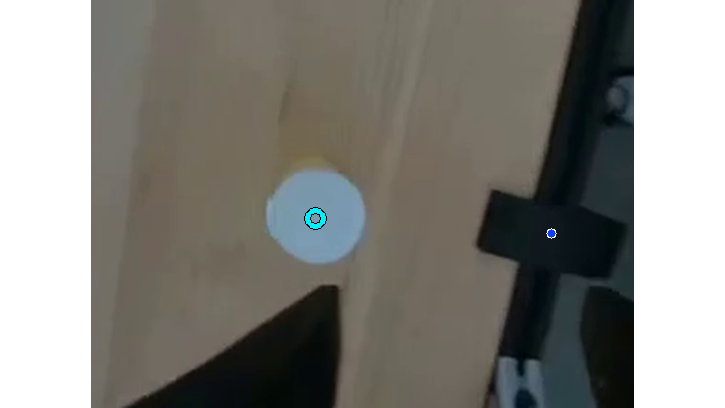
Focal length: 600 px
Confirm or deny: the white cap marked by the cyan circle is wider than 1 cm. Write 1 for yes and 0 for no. 1
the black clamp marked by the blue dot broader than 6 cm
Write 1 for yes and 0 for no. 0
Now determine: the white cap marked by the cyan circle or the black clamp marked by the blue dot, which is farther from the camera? The black clamp
